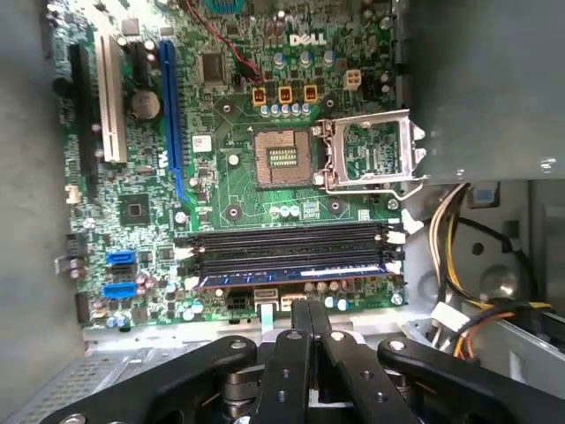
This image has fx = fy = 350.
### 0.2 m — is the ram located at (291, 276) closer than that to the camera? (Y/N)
N

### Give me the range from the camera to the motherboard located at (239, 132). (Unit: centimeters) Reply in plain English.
The distance between the lens and the motherboard located at (239, 132) is 25.4 cm.

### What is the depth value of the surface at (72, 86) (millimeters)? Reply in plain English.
The surface at (72, 86) sits 243 mm from the camera.

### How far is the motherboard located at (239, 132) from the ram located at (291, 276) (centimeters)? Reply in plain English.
The motherboard located at (239, 132) and the ram located at (291, 276) sit about 11.0 cm from each other.

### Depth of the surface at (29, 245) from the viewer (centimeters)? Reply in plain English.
Looking through the camera, the surface at (29, 245) is about 21.4 cm away.

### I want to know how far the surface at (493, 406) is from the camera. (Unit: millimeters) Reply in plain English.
The range from the camera to the surface at (493, 406) is 80 mm.

